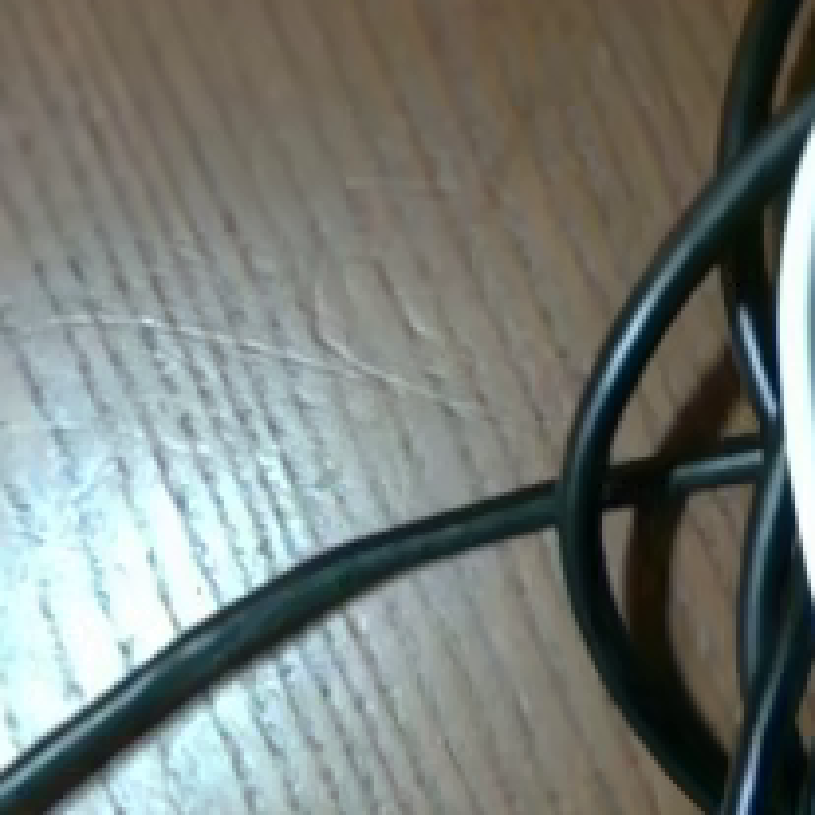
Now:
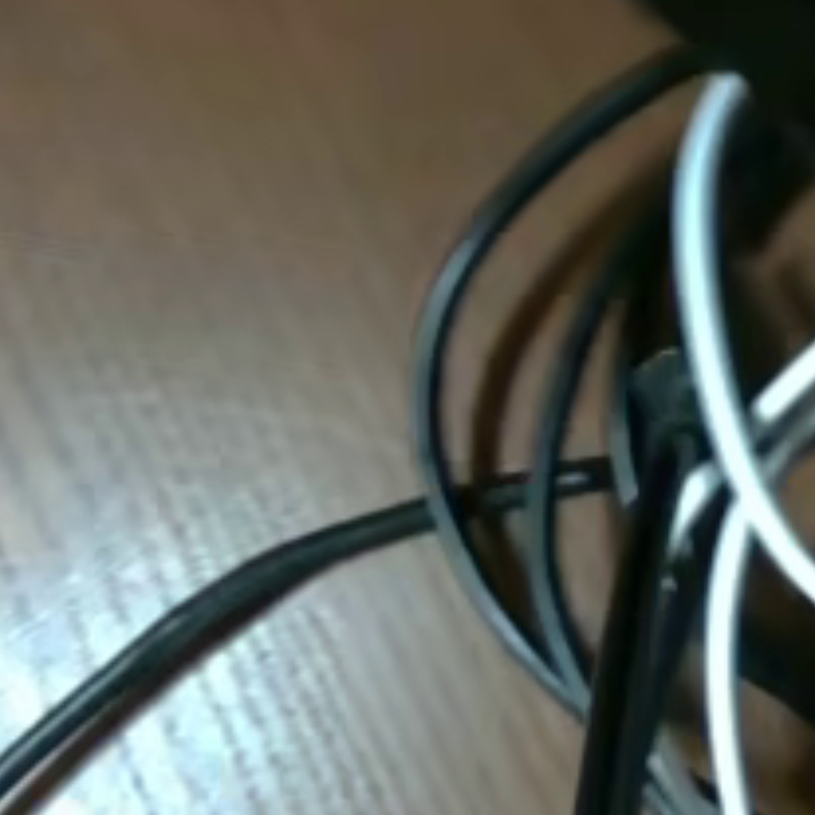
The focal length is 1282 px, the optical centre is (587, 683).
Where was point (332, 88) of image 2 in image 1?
out of view
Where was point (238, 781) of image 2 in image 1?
out of view
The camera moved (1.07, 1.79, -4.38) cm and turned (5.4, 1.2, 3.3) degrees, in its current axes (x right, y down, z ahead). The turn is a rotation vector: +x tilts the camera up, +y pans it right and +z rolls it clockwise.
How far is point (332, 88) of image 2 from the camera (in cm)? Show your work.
Match in image 1: out of view, so can't triangulate
Depth: about 17.9 cm
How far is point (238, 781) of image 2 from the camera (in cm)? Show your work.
Match in image 1: out of view, so can't triangulate
Depth: about 18.6 cm
